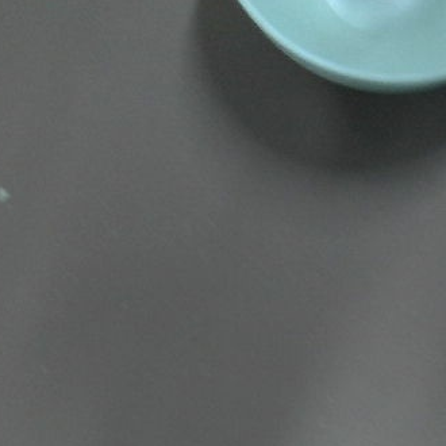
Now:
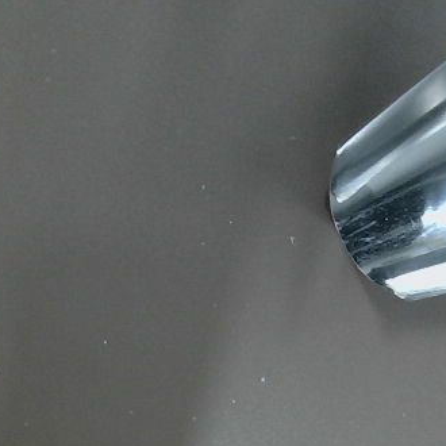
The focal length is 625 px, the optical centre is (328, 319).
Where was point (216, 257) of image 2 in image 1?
out of view
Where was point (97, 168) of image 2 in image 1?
out of view
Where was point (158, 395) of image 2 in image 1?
out of view
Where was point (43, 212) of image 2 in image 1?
out of view
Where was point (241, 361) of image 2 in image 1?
out of view
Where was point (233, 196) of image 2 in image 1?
out of view
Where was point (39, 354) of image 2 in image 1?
out of view
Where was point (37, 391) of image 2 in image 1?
out of view
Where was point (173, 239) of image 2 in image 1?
out of view
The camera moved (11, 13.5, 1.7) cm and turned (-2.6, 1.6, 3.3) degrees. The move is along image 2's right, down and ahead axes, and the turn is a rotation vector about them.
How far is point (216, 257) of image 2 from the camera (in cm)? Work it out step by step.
In image 1: out of view, so can't triangulate
Depth by eye ≈ 26.9 cm
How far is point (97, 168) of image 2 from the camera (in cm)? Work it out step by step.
In image 1: out of view, so can't triangulate
Depth by eye ≈ 26.4 cm
